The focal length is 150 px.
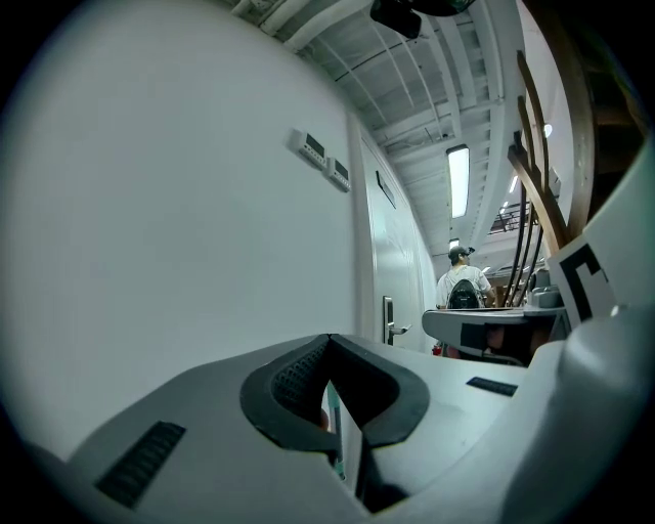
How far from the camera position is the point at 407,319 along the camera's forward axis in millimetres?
822

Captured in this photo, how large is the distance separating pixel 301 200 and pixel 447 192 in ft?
8.874

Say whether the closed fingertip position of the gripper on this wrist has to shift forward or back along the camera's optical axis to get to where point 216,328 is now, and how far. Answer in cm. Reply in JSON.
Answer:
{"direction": "forward", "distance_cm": 4.0}

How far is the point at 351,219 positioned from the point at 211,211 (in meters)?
0.366

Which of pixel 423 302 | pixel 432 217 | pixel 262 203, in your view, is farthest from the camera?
pixel 432 217

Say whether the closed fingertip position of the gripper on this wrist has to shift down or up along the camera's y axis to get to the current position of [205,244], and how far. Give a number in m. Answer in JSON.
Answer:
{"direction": "up", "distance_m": 0.074}

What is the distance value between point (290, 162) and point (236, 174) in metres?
0.134

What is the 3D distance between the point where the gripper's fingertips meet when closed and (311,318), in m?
0.169

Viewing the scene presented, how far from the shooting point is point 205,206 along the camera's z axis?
0.523 feet

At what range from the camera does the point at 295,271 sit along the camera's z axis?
10.18 inches

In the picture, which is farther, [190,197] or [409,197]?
[409,197]

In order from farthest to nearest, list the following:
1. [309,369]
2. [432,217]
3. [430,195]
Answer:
[432,217] → [430,195] → [309,369]

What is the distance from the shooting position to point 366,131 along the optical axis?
34.83 inches

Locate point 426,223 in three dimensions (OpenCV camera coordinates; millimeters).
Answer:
(1976, -759, 2769)

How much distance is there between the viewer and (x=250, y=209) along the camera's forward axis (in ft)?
0.688

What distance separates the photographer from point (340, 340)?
0.309ft

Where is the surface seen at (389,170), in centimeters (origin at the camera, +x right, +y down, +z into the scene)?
(49.3, -73.2, 109.2)

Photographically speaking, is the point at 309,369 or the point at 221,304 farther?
the point at 221,304

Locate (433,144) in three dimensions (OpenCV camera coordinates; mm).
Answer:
(929, -1030, 1015)

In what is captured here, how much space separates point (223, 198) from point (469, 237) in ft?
15.283

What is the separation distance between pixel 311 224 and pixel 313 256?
6.7 cm

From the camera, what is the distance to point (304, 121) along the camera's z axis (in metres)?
0.354

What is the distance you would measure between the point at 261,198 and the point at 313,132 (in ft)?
1.070

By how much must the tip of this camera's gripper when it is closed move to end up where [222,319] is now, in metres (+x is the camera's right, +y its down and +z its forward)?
(-0.134, 0.017, 0.048)

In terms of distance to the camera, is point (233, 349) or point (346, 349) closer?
point (346, 349)

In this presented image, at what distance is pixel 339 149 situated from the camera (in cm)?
48.8

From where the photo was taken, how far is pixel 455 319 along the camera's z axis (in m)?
0.107
